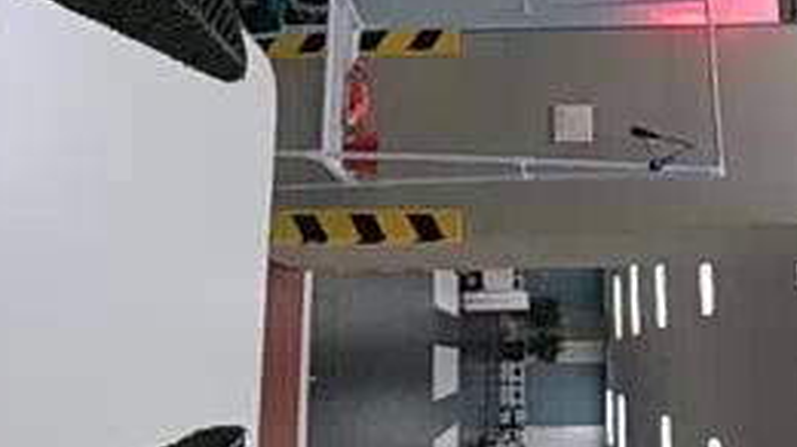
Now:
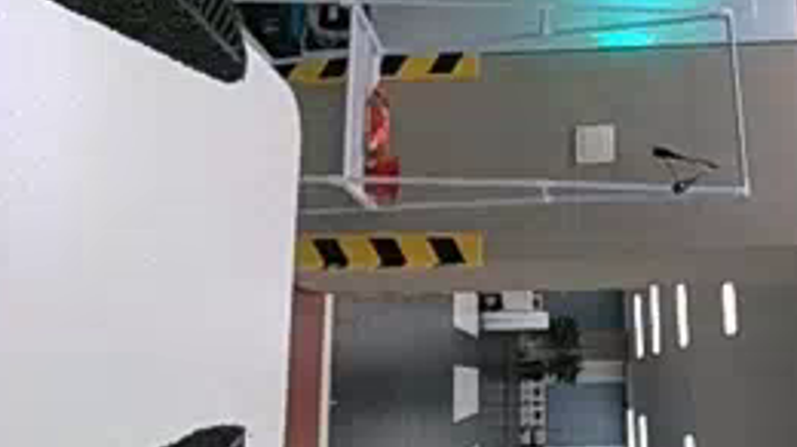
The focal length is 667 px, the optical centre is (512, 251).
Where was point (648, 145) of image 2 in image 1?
[626, 124]
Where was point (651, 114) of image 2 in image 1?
[630, 93]
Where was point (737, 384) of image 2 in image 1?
[713, 364]
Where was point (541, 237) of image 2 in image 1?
[519, 214]
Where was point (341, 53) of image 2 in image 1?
[320, 28]
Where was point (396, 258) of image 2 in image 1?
[375, 234]
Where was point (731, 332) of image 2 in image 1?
[708, 312]
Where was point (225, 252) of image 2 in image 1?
[201, 211]
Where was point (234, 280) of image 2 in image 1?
[211, 238]
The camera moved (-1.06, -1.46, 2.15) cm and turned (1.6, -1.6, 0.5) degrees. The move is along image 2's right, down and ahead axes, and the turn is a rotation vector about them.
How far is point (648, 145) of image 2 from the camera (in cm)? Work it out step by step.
In image 1: (626, 124)
Lens distortion: small
With the camera's turn undone = (626, 124) rotated by (-1.6, 1.6, -0.5) degrees = (644, 142)
Shift in x = 644 - 648 = -4 px, too small to triangulate
Estimated depth ≈ 212.3 cm
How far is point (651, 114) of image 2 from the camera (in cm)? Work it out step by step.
In image 1: (630, 93)
Lens distortion: small
With the camera's turn undone = (630, 93) rotated by (-1.6, 1.6, -0.5) degrees = (647, 111)
Shift in x = 647 - 651 = -4 px, too small to triangulate
Estimated depth ≈ 214.5 cm
